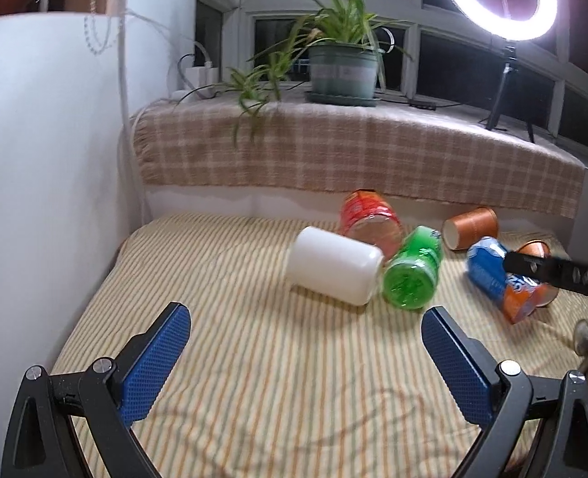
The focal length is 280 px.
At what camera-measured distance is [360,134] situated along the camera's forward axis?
401 mm

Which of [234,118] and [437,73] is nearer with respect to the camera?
[234,118]

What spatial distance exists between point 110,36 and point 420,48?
1128 millimetres

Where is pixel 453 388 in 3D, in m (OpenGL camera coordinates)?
(0.053, -0.051, -0.074)

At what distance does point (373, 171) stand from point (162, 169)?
36.9 centimetres

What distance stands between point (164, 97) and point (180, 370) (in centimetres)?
53.6

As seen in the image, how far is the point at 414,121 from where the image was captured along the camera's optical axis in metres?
0.384

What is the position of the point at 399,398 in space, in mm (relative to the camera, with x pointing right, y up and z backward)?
(96, -150, -219)

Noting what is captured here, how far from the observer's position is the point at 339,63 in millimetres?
426

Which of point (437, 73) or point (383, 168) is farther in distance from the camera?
point (437, 73)

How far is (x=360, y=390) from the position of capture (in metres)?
0.231

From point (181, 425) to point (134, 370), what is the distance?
7.27 inches

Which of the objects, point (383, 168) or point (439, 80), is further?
point (439, 80)

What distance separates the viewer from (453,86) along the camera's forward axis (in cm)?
96.3

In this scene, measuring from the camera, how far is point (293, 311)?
0.321 meters

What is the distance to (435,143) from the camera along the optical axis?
38.9cm

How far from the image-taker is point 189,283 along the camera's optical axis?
1.155 ft
